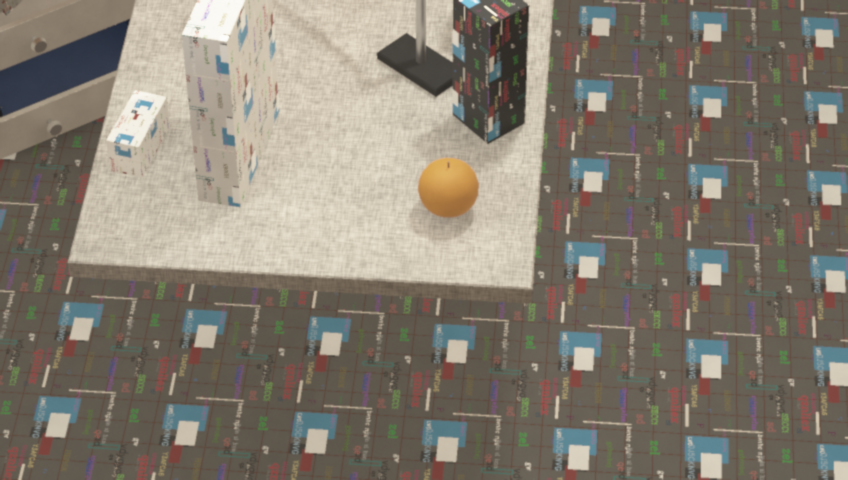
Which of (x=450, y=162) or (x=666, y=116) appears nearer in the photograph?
(x=450, y=162)

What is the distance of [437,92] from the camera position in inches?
130.26

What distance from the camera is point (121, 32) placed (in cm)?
458.0

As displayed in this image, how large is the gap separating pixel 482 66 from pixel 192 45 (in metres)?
0.402

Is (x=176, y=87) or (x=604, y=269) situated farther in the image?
(x=604, y=269)

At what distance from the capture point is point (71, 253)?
3.113m

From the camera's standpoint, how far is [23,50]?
423.1cm

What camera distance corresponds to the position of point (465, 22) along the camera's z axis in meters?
3.147

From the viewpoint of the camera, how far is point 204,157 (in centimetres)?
311.7

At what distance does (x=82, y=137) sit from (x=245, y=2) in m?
1.430

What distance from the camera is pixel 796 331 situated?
4.057 m

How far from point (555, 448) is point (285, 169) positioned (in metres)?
0.881

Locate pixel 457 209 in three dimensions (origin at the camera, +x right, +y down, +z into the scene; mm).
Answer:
(43, -39, 3117)

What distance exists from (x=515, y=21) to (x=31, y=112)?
56.53 inches

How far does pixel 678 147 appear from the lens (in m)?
4.367

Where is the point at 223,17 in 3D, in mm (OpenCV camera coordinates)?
(-246, -273, 2995)

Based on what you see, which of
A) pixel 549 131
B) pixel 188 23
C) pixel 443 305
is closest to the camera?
pixel 188 23
